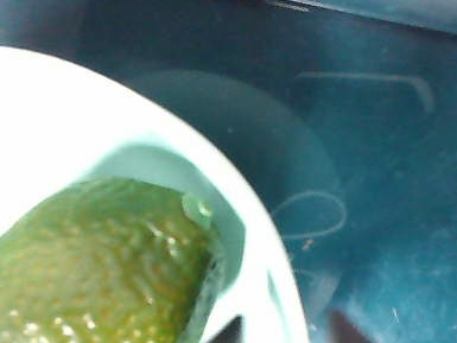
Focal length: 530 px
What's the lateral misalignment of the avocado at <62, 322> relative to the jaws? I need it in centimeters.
left by 4 centimeters
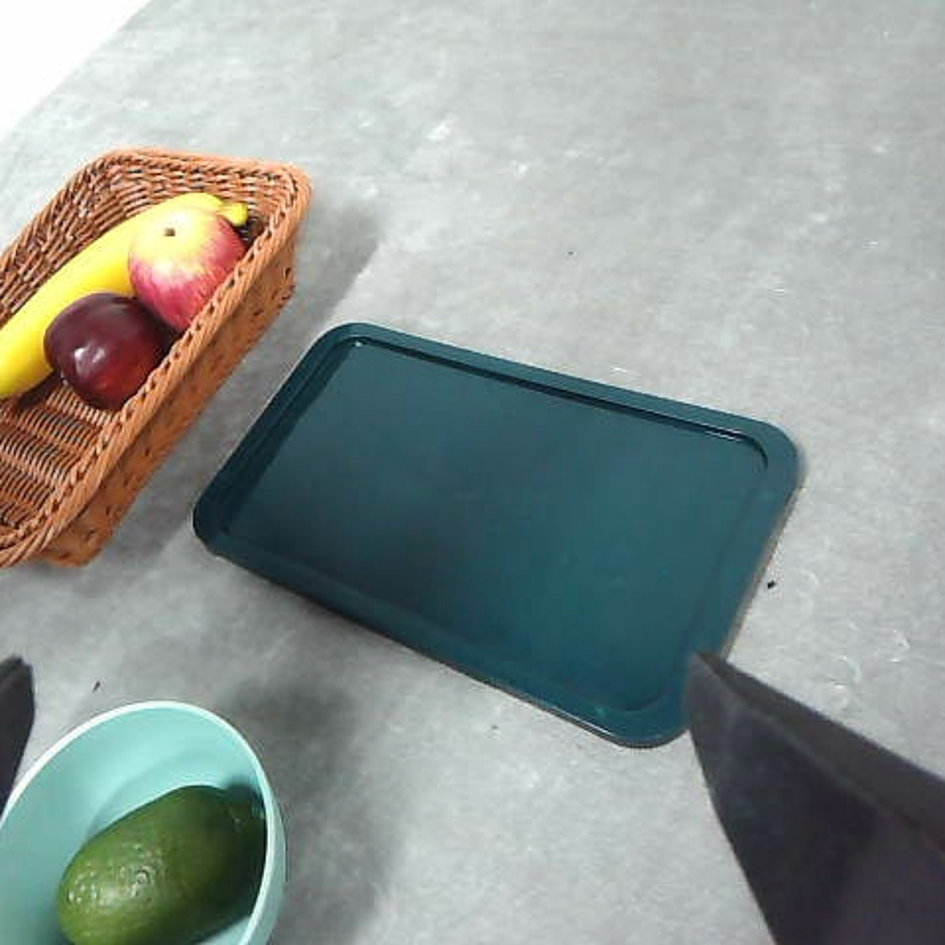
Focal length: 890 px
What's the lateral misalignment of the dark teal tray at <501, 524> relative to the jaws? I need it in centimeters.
right by 7 centimeters
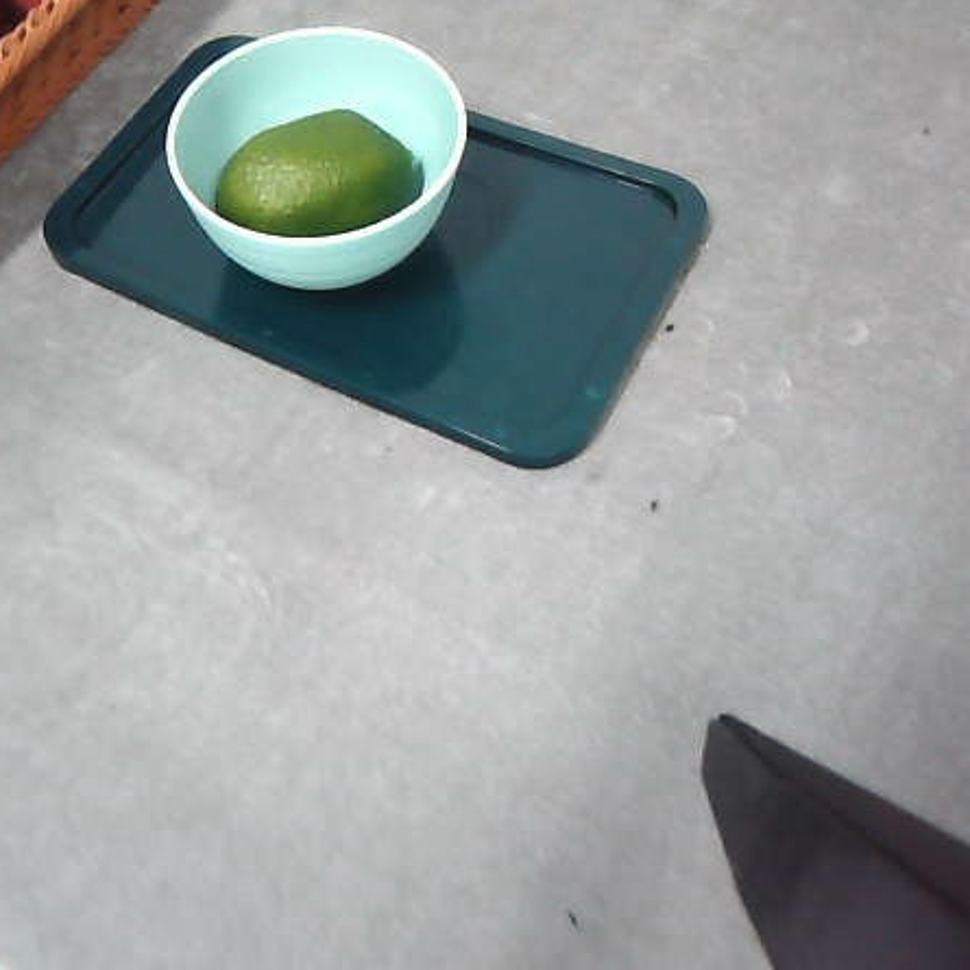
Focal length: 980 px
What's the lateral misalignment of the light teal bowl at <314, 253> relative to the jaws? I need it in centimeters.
left by 1 centimeter
